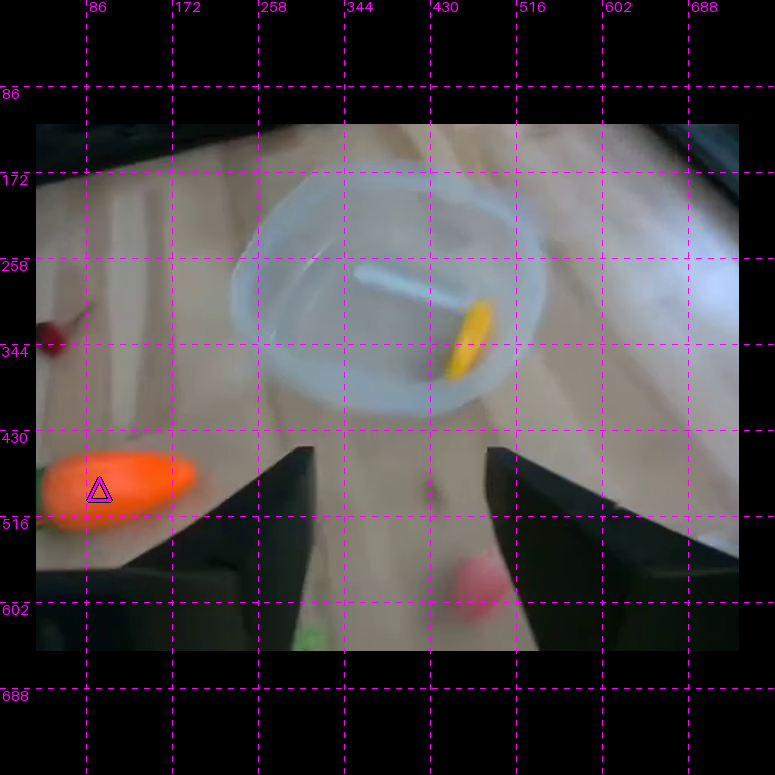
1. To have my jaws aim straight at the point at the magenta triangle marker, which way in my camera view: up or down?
Pointing the TCP at the point at the magenta triangle marker means moving it in the image down.
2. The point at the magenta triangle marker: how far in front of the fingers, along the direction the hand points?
Projected onto the approach axis, the distance from the fingertips to the point at the magenta triangle marker comes to 10.3 centimetres.
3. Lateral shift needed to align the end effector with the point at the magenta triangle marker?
The horizontal offset in the image from the tool tip to the point at the magenta triangle marker is 14.3 centimetres to the left.
